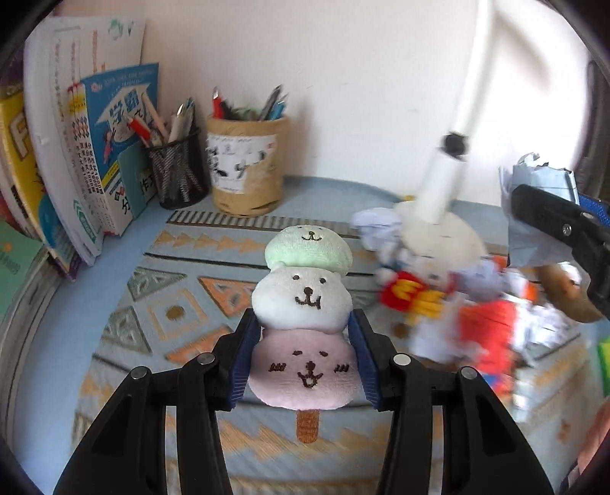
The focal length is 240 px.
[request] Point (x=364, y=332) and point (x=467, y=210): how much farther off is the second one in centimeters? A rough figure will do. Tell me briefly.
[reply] About 26 cm further away.
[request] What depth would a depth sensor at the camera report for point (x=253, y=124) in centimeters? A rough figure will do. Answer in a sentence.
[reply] It's 21 cm away.
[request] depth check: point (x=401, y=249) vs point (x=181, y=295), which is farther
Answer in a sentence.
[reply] Point (x=401, y=249) lies farther out.
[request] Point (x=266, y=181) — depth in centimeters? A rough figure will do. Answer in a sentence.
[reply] The depth is 26 cm.
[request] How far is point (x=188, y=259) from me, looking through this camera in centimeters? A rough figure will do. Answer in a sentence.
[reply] I'd say 23 cm.
